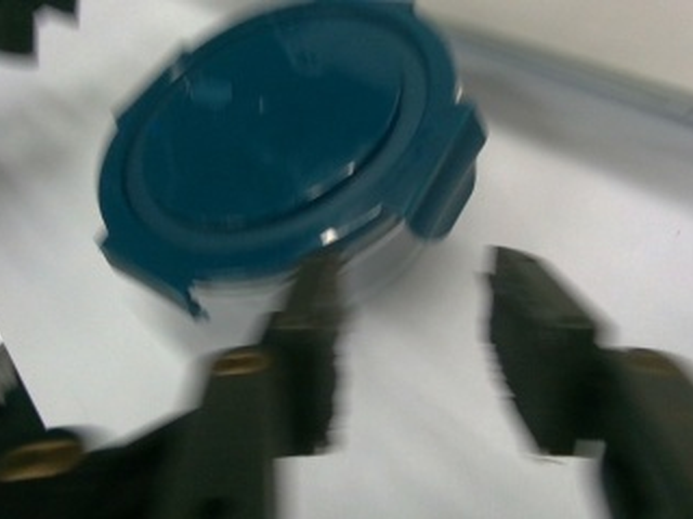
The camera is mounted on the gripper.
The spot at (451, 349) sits 18.6 cm from the camera.
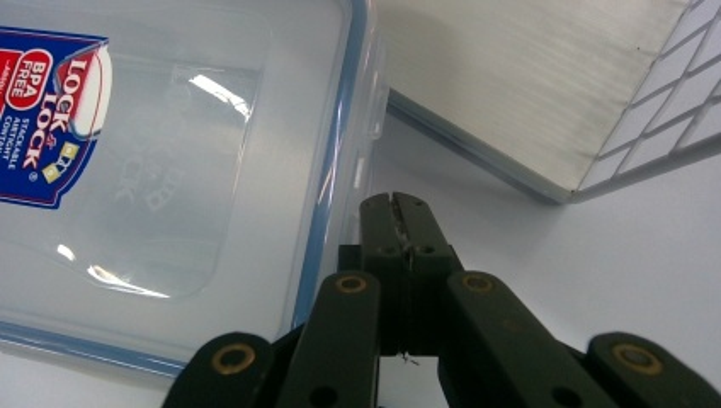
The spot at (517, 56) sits 15.1 cm from the camera.
